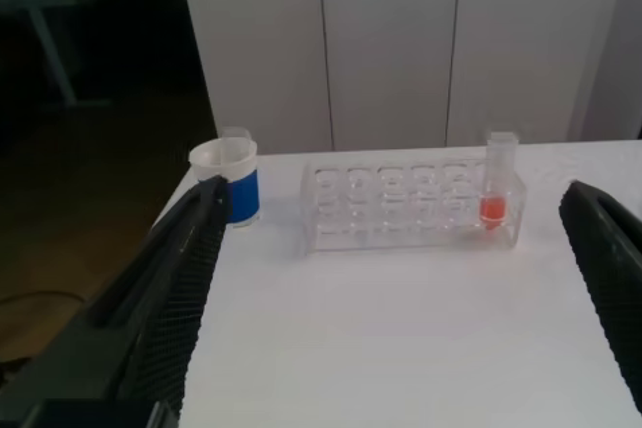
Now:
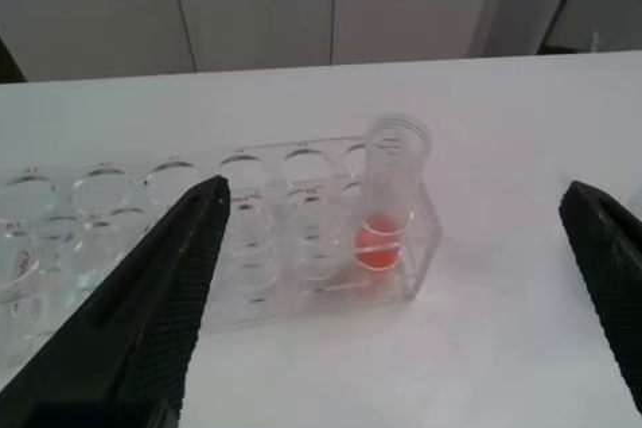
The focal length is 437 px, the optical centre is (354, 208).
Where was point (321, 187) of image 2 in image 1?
[465, 176]
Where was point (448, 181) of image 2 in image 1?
[538, 199]
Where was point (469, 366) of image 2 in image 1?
[550, 276]
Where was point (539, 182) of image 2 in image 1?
hidden
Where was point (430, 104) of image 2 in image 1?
[525, 164]
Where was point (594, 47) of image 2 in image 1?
out of view
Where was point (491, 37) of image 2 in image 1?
hidden
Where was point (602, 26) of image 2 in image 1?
out of view
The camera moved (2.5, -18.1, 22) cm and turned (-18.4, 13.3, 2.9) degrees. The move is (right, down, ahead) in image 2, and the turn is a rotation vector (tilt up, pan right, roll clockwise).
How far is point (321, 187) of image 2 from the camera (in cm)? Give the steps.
In image 1: (465, 176)
Lens distortion: small
Without the rotation = (465, 176) rotated by (18.4, -13.3, -2.9) degrees = (359, 26)
Parallax in y = 26 − 187 = -161 px
Pixels from centre = 26 − 208 = -182 px
Depth = (focal length × move down − pixels from centre × move ahead) / parallax = (437 × (-18.1) − (-182) × 22) / (-161) = (-7909.7 − (-4004)) / (-161) = -3905.7 / (-161) = 24.3 cm
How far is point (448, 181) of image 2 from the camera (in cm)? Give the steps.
In image 1: (538, 199)
Lens distortion: small
Without the rotation = (538, 199) rotated by (18.4, -13.3, -2.9) degrees = (430, 51)
Parallax in y = 51 − 181 = -130 px
Pixels from centre = 51 − 208 = -157 px
Depth = (focal length × move down − pixels from centre × move ahead) / parallax = (437 × (-18.1) − (-157) × 22) / (-130) = (-7909.7 − (-3454)) / (-130) = -4455.7 / (-130) = 34.3 cm
